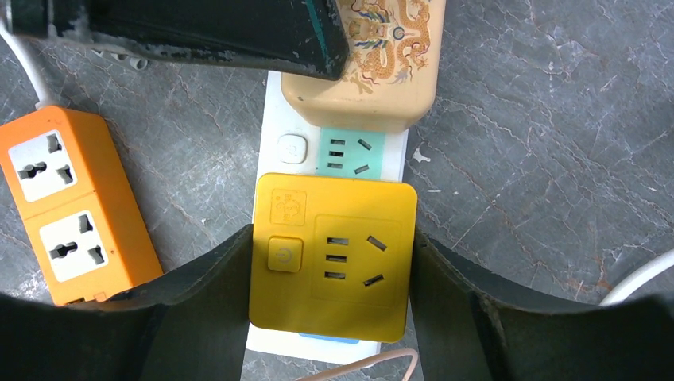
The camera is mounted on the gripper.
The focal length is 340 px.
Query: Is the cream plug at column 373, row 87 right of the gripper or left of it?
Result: For the cream plug at column 373, row 87, it's right.
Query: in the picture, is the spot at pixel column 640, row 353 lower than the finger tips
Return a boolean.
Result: True.
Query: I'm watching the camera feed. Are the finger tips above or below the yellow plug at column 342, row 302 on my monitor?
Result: The finger tips appear above the yellow plug at column 342, row 302 in the frame.
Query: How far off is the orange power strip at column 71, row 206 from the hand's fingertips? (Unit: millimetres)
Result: The fingertips are 156 millimetres from the orange power strip at column 71, row 206.
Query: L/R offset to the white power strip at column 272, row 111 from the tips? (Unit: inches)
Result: 1.3 inches left, more or less.
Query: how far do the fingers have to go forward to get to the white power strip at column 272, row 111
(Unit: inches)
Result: Still 2.6 inches.
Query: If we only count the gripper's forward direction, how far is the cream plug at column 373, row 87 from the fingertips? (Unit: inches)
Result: Still 0.9 inches.
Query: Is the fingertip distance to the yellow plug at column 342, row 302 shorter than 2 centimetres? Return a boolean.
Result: False
